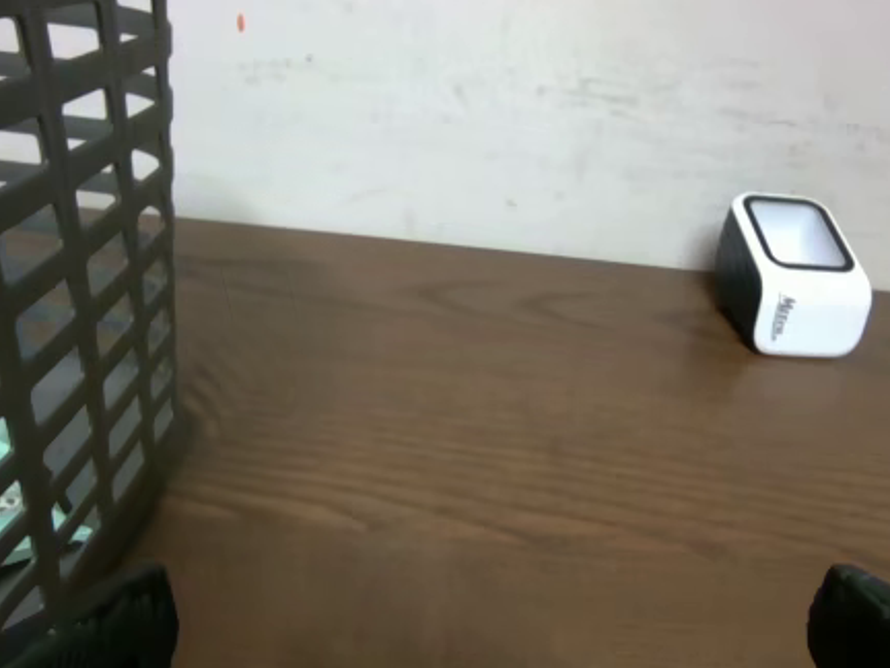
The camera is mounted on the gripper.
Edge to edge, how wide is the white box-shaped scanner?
113 mm, roughly.

